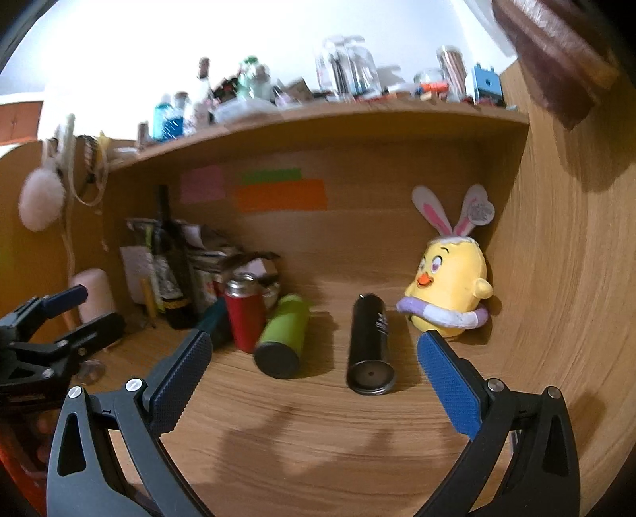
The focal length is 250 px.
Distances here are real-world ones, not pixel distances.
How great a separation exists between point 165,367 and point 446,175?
0.523 m

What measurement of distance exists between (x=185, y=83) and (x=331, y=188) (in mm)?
550

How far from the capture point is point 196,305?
0.500 m

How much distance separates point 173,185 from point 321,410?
2.117ft

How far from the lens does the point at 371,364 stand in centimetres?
27.5

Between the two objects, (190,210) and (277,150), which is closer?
(277,150)

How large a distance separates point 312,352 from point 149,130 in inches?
22.03

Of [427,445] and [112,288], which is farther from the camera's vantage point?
[112,288]

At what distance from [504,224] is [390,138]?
0.805 ft

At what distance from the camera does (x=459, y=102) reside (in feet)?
0.666

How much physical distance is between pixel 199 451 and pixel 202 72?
57.1 centimetres

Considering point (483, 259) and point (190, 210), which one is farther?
point (190, 210)

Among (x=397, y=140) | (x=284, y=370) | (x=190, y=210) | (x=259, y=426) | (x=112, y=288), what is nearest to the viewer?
(x=259, y=426)

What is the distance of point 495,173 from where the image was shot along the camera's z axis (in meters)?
0.313

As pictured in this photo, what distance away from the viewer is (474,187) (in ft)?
1.231

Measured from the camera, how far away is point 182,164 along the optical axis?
0.477 m

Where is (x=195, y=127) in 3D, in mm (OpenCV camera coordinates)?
(-193, -222, 323)

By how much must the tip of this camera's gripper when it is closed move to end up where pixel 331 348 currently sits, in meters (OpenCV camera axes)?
(0.031, 0.109, 0.268)

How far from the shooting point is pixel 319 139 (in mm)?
386

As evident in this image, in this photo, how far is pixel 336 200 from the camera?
0.497 meters

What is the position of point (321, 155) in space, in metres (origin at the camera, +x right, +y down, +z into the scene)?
(0.018, -0.223, 0.475)

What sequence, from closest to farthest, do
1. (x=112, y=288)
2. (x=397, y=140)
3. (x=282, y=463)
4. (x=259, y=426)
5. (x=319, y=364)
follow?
(x=282, y=463), (x=259, y=426), (x=319, y=364), (x=397, y=140), (x=112, y=288)

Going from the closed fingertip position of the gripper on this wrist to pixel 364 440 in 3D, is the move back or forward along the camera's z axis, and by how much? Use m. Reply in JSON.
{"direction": "forward", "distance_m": 0.086}

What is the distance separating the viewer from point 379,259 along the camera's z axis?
51.1cm

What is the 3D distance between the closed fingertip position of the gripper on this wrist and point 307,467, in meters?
0.181

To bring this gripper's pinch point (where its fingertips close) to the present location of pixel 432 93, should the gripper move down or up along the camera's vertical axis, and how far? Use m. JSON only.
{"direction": "up", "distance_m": 0.240}

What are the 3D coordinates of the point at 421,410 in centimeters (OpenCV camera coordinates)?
(13.7, 18.4, 24.4)
